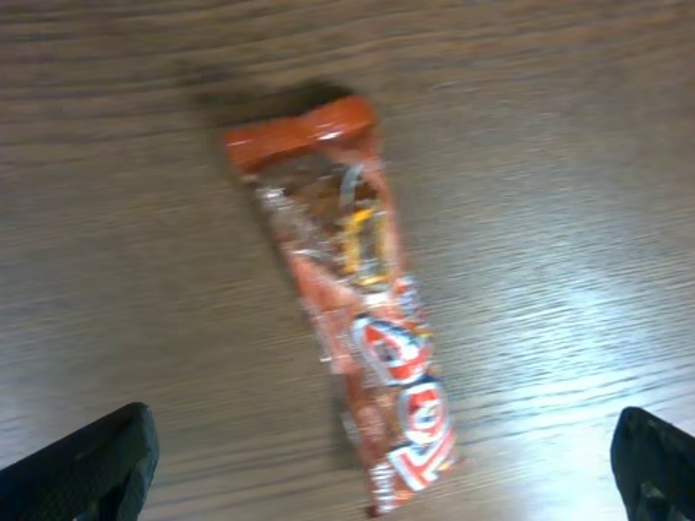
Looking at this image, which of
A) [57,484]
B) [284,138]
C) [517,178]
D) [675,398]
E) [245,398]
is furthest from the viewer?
[675,398]

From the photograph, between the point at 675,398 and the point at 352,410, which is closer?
the point at 352,410

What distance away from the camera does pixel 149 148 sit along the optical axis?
0.542 feet

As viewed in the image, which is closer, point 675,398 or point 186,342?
point 186,342

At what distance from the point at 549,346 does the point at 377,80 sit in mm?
139

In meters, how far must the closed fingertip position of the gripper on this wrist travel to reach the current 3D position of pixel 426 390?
0.106

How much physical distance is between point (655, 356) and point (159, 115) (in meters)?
0.239

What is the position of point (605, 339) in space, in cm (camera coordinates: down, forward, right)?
(3.7, 21.0, 12.1)

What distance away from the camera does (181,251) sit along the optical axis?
179mm

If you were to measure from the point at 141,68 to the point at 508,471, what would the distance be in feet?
0.779

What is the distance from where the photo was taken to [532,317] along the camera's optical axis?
20.2cm

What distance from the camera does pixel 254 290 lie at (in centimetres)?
18.6

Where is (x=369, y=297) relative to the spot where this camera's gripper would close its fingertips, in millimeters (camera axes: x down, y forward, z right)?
(-21, 80, 2)

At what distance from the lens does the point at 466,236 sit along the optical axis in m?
0.186

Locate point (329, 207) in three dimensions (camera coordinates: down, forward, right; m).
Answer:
(-0.018, 0.162, -0.006)

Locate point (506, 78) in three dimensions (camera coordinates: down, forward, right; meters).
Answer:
(-0.066, 0.167, 0.058)

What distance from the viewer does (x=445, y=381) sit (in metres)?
0.209

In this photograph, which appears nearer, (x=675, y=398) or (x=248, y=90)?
(x=248, y=90)

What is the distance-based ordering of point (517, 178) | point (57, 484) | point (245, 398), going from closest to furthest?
1. point (57, 484)
2. point (517, 178)
3. point (245, 398)

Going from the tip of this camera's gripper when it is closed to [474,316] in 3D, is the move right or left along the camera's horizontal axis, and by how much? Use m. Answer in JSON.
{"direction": "right", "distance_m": 0.048}

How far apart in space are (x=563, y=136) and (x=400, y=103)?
0.217ft

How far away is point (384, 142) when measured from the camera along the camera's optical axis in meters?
0.171

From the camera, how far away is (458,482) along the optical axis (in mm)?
231

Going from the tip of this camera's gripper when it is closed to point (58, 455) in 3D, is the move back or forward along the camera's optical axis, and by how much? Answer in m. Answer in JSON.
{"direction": "back", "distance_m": 0.021}

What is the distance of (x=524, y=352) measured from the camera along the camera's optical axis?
20.8 cm

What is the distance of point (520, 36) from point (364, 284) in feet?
0.345

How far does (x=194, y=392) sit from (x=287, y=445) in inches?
1.88
